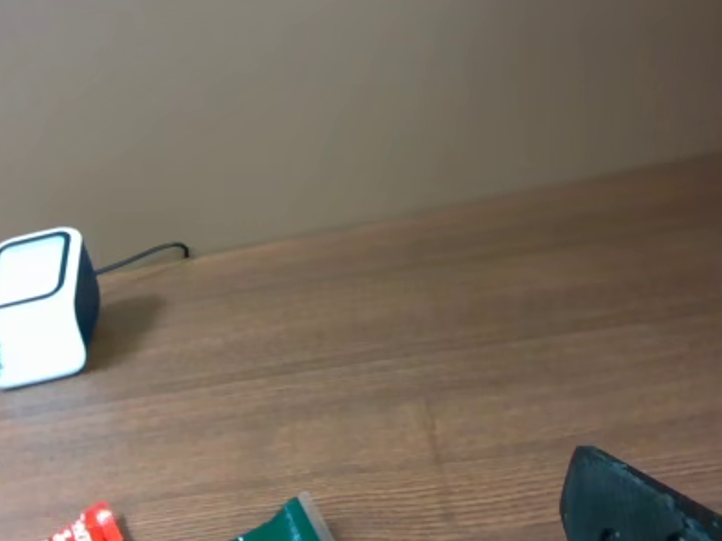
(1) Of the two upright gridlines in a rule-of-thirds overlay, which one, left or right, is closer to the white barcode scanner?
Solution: Left
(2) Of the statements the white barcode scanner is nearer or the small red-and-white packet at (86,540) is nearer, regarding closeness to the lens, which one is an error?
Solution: The white barcode scanner is nearer
